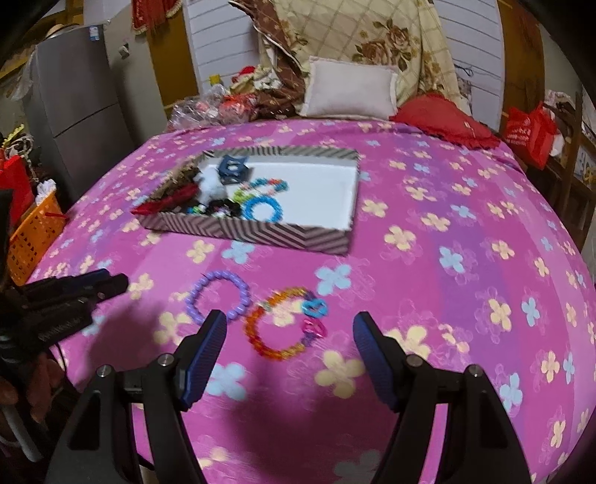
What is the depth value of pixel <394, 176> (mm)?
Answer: 353
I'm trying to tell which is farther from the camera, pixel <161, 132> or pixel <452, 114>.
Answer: pixel <161, 132>
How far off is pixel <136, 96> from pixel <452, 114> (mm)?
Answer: 1964
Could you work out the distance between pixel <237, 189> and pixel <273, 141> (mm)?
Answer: 222
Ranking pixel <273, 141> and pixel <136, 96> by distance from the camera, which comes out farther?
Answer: pixel <136, 96>
